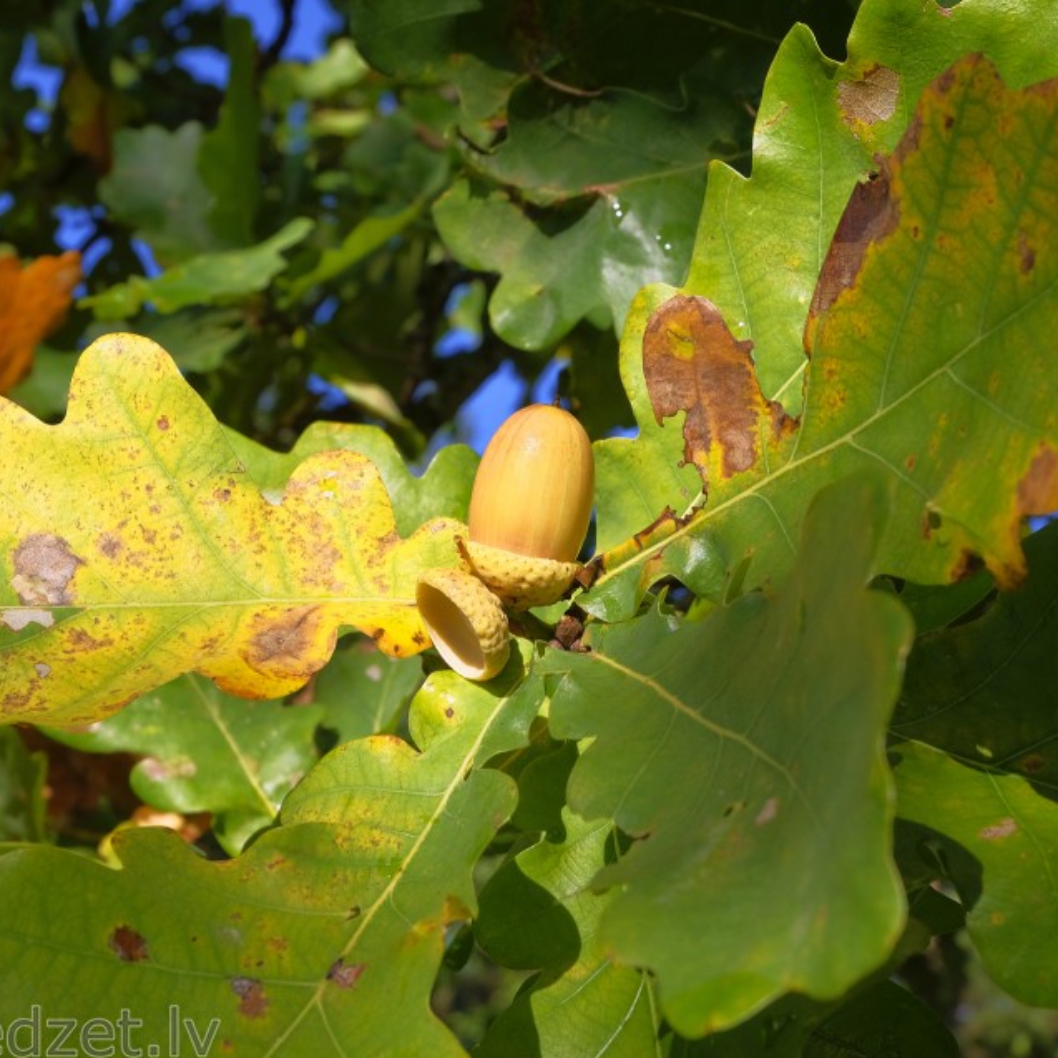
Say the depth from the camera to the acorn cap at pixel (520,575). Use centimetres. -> 31.5 centimetres
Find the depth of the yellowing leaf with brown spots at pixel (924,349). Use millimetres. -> 284 millimetres
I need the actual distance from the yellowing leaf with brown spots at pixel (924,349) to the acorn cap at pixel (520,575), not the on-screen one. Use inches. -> 2.7 inches
